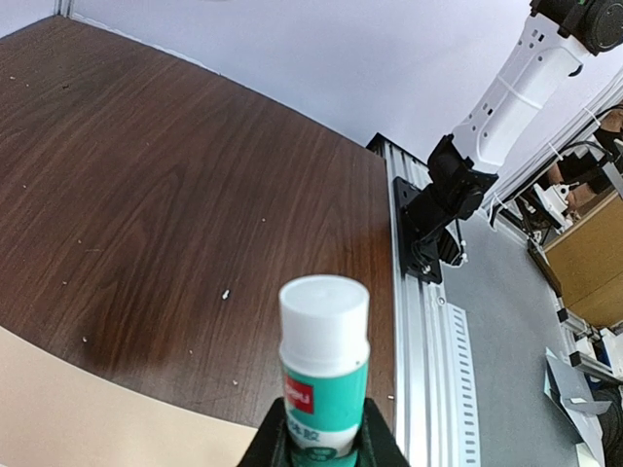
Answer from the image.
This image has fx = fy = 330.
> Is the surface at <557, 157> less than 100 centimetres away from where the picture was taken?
yes
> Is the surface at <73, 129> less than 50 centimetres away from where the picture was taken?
yes
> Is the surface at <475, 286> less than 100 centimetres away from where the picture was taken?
yes
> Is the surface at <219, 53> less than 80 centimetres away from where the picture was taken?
yes
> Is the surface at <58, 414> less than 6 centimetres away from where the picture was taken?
no
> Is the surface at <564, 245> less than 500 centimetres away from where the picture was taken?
yes
